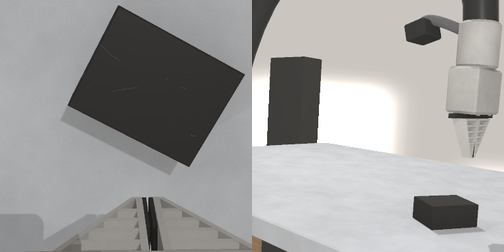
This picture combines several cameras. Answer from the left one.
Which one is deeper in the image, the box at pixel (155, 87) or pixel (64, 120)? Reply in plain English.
For pixel (64, 120) versus the box at pixel (155, 87), the deeper object is pixel (64, 120).
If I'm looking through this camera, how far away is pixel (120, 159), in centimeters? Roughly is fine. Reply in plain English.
Pixel (120, 159) appears at a camera distance of 26cm.
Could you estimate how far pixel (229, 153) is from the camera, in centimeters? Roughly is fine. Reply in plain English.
The camera sees pixel (229, 153) at a depth of 27cm.
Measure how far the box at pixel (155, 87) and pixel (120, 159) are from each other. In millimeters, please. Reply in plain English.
The straight-line distance between the box at pixel (155, 87) and pixel (120, 159) is 61mm.
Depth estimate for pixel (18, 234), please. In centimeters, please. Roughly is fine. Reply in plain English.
The distance between the lens and pixel (18, 234) is 28cm.
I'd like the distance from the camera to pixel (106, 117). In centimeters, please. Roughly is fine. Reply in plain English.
The distance from the camera to pixel (106, 117) is 23cm.
